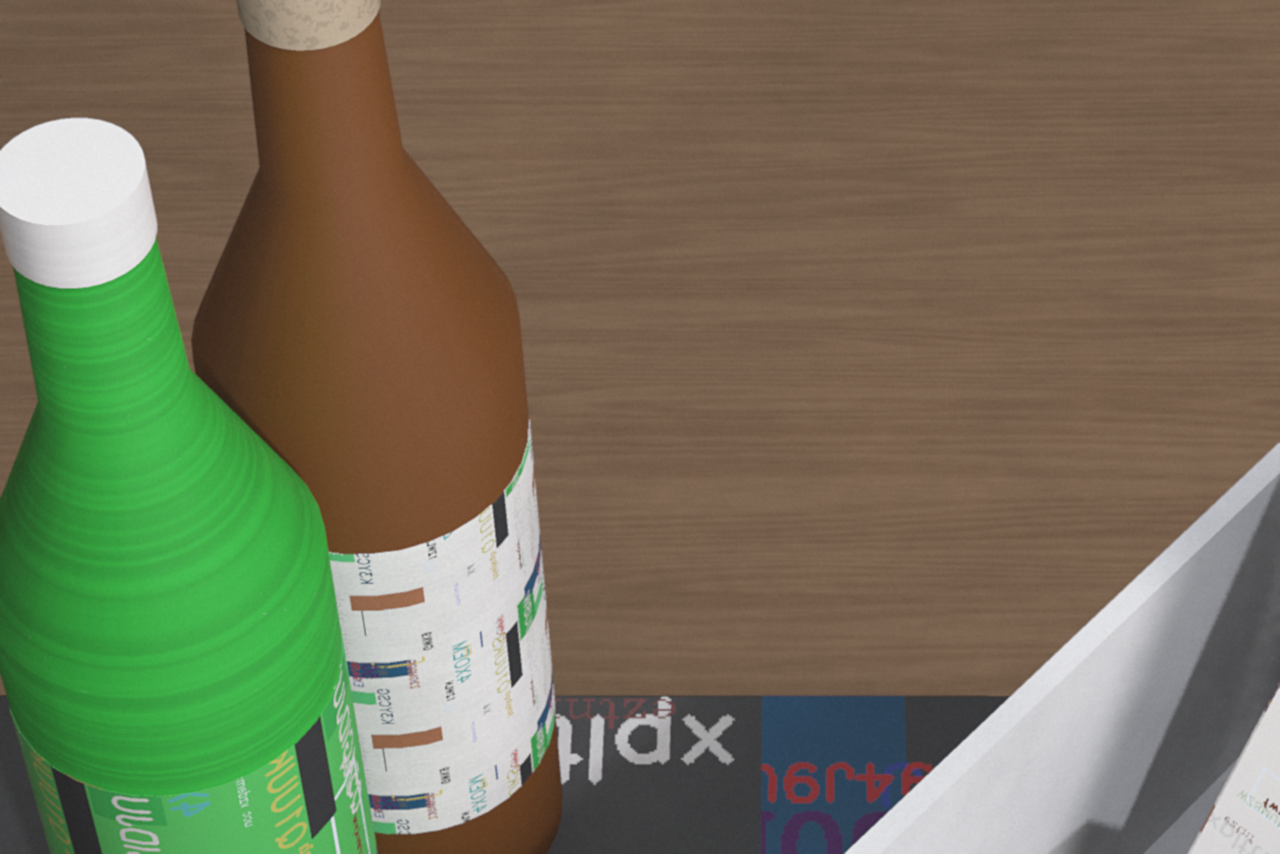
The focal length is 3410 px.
### is the bottle at (156, 554) more distant from the lens than the point at (878, 56)
Yes or no?
no

### Are the camera and the point at (31, 812) separated by more than 460 millimeters? Yes or no?
yes

### Which one is deeper in the image, the point at (1036, 565) or the point at (486, 335)?
the point at (1036, 565)

### Estimate the distance between the camera and the point at (461, 735).
approx. 845 millimeters

### I need to know if the point at (1105, 672) is closer than 2000 millimeters to the camera. Yes or no?
yes

### Depth of the point at (818, 125) from the viewer?
approx. 2081 millimeters

